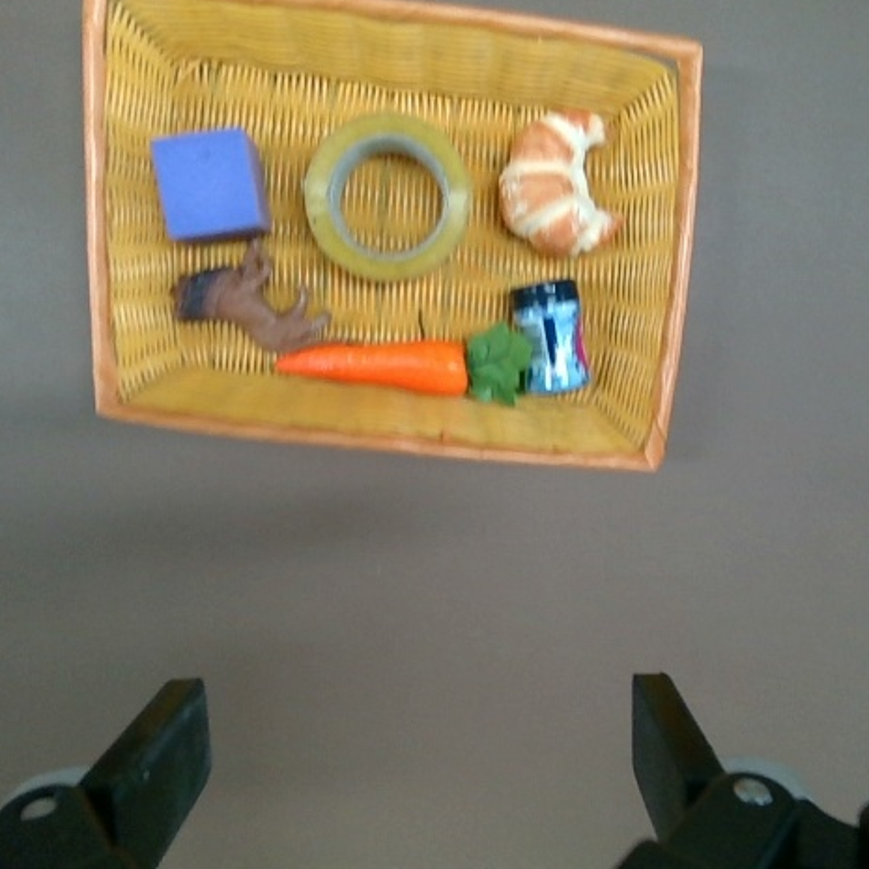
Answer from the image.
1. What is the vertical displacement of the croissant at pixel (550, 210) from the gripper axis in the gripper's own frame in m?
Up by 0.166 meters.
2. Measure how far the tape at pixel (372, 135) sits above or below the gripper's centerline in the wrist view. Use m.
Up by 0.214 meters.
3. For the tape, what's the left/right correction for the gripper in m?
Left by 0.050 meters.
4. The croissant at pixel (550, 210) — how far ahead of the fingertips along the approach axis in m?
Around 0.352 meters.
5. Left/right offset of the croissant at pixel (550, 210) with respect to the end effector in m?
Right by 0.069 meters.
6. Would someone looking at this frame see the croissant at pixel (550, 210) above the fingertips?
Yes.
